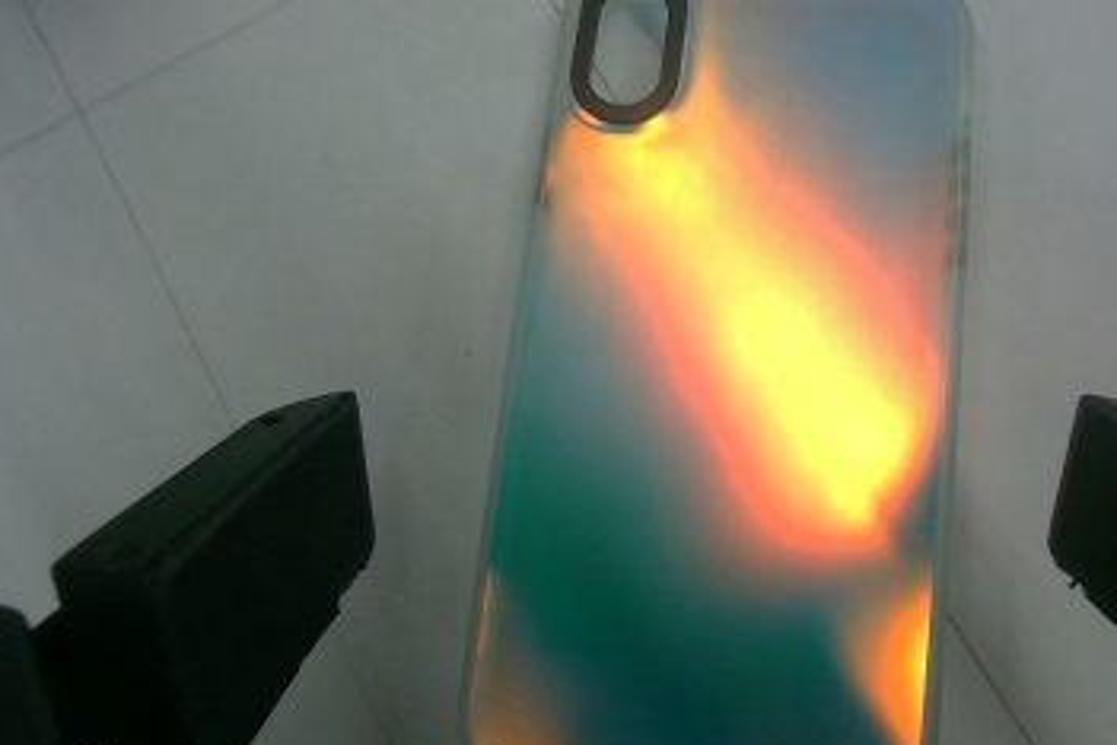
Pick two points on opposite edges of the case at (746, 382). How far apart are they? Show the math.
Physical size: about 7.8 cm
Edge pixels: (511, 370), (953, 394)
Size in pixels = sqrt((953 - 511)^2 + (394 - 370)^2) = 443 px
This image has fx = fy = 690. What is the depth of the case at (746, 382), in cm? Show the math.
Distance = focal length * physical size / size in pixels = 690 * 7.8 / 443 = 12.1 cm
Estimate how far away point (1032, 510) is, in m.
0.12
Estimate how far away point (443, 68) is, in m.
0.14
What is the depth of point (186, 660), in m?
0.06
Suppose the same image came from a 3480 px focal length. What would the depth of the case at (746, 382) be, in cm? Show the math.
Distance = focal length * physical size / size in pixels = 3480 * 7.8 / 443 = 61.3 cm
